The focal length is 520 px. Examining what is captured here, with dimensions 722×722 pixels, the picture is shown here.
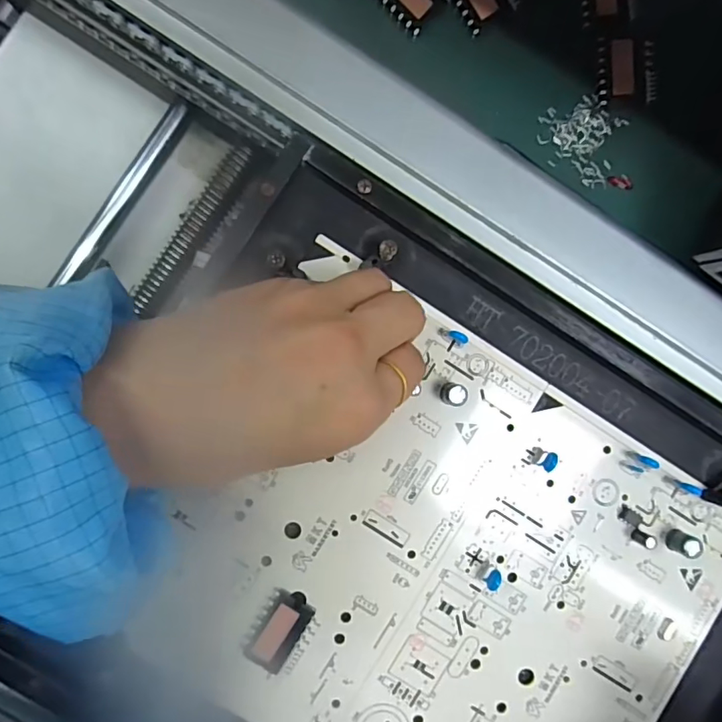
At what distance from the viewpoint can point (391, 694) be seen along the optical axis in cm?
24.5

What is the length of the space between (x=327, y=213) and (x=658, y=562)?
23.3 centimetres

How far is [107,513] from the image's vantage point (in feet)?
0.440

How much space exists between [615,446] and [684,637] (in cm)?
10.0

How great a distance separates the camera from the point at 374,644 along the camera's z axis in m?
0.244

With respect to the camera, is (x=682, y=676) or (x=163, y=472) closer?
(x=163, y=472)

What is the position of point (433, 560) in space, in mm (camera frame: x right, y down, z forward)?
(35, 95, 247)

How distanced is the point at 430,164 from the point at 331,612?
0.214 metres

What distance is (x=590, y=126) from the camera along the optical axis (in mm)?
253

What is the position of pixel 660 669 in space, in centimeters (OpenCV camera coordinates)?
(14.6, 15.0, 25.3)

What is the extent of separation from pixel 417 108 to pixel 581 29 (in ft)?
0.288

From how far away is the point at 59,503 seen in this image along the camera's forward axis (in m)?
0.126

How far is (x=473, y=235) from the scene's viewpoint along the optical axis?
0.806 ft

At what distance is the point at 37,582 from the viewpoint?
128mm

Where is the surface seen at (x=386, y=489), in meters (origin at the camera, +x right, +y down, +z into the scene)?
(0.012, 0.060, 0.246)

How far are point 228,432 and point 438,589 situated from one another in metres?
0.143

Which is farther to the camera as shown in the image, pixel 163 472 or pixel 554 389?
pixel 554 389

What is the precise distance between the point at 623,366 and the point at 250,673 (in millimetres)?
224

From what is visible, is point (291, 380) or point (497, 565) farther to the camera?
point (497, 565)

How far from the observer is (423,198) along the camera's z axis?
24.4cm

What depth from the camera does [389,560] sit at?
246 mm
